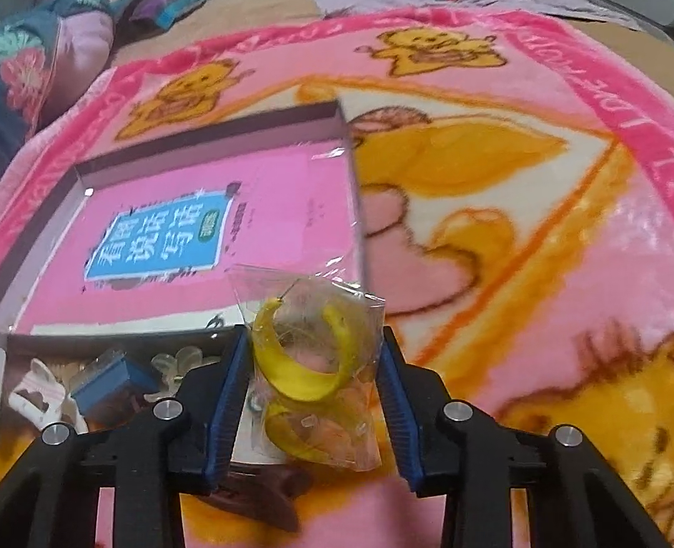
Find out if the surface at (x=430, y=523) is farther than 6.5 centimetres from the camera

Yep.

Find out if the surface at (x=355, y=227) is farther than 50 centimetres from the camera

Nope.

Find out if the surface at (x=310, y=125) is farther than 40 centimetres from the camera

Nope.

